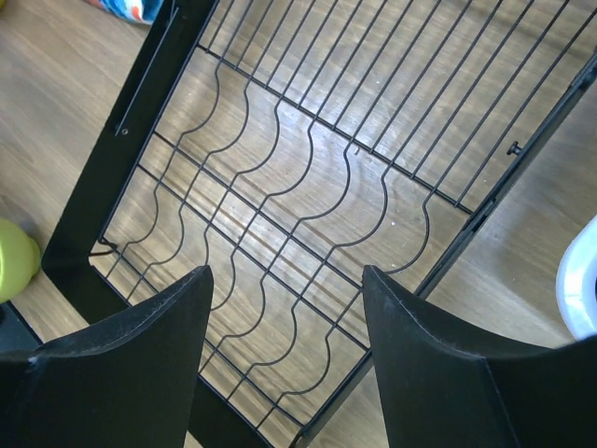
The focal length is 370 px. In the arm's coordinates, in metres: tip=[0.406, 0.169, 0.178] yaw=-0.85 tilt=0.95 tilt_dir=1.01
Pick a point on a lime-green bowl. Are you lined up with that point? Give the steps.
Lime-green bowl: at (20, 251)
Spot straight below the gripper: (367, 253)
Gap right in the picture ≈ -0.395 m
Gap up in the picture ≈ 0.001 m
Picture right, in the arm's axes = (cos(yaw), sin(yaw)) = (cos(-0.85), sin(-0.85)) = (0.660, -0.751)
Picture up, in the arm's axes = (-sin(yaw), cos(yaw)) = (0.751, 0.660)
Move = gap right · picture right + gap up · picture up = -0.395 · (0.660, -0.751) + 0.001 · (0.751, 0.660) = (-0.260, 0.297) m
Target = tip + move = (0.406, 0.169) + (-0.260, 0.297) = (0.146, 0.466) m
Distance to move = √((-0.260)² + 0.297²) = 0.395 m
Lined up (within 0.02 m)? 0.395 ≥ 0.02, so no
